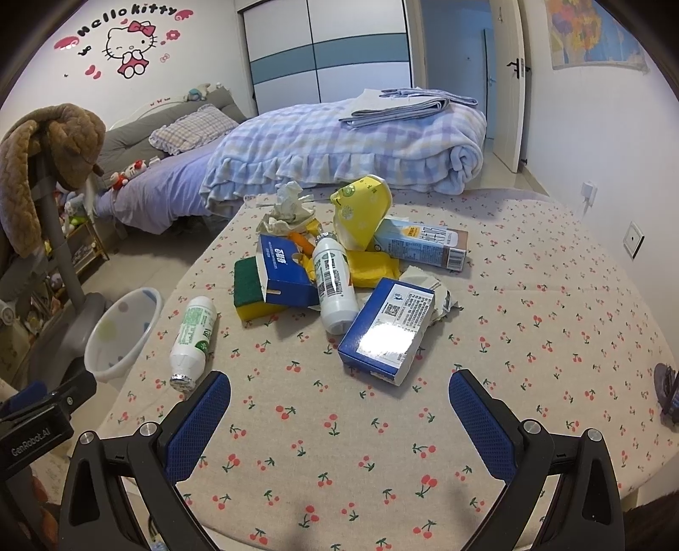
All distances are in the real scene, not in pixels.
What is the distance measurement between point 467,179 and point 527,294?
0.249 m

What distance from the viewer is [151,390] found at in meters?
0.218

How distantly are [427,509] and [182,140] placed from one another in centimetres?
198.5

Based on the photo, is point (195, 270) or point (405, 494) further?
point (195, 270)

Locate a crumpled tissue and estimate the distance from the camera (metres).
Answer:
[286, 207], 0.377 metres

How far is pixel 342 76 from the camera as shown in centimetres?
176.5

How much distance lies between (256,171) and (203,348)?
0.455 meters

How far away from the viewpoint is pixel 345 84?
1.821 m

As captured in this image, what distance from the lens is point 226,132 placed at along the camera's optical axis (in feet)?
5.042

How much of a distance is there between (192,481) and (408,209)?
1.619 feet

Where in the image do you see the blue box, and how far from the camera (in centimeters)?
[388, 330], 21.9 centimeters

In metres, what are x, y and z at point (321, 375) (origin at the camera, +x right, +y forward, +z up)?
(-0.018, 0.228, -0.069)

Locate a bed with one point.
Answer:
(339,140)

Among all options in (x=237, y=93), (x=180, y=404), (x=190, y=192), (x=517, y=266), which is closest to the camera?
(x=180, y=404)

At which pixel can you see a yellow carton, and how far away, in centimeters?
(360, 212), 28.3 centimeters

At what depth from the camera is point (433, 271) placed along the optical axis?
31.6 cm

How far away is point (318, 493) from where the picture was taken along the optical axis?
5.93 inches

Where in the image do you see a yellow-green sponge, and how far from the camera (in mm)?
[250, 292], 274 mm

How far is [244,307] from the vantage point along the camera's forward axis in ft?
0.880

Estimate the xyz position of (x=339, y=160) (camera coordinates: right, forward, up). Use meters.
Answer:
(-0.004, 0.443, 0.259)

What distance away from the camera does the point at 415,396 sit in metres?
0.203

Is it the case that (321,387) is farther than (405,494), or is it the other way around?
(321,387)
